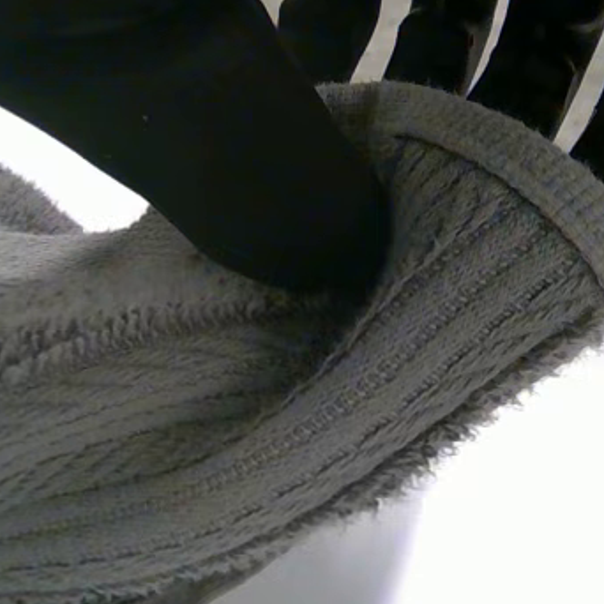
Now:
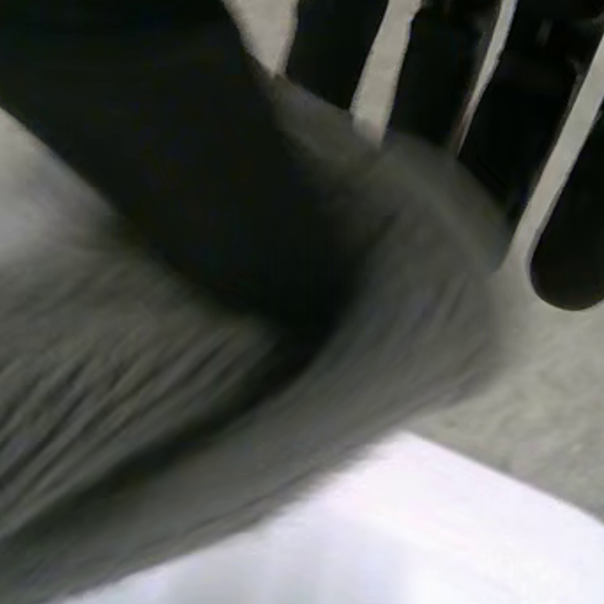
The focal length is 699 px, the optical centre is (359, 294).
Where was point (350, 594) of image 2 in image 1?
[581, 397]
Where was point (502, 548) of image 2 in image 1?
out of view
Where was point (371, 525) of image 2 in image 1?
[589, 359]
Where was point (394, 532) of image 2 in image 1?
out of view
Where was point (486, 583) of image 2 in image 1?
out of view
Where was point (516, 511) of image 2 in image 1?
out of view
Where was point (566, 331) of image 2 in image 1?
out of view
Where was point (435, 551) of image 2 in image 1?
out of view
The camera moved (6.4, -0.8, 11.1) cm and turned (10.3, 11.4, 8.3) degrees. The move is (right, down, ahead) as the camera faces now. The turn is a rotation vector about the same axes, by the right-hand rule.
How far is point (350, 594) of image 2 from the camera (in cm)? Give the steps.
Same point in image 1: (581, 397)
Lens distortion: small
Corrected for the turn = (581, 397) rotated by (-10.3, -11.4, -8.3) degrees = (462, 499)
Disparity in x = 462 - 350 = 112 px
Pixels from centre = 462 - 359 = 103 px
Depth = (focal length * move right - pixels from centre * move ahead) / disparity = (699 * 6.4 - 103 * 11.1) / 112 = (4473.6 - 1143.3) / 112 = 3330.3 / 112 = 29.7 cm
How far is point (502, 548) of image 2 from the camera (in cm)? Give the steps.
Same point in image 1: out of view, so can't triangulate
Depth ≈ 40.7 cm
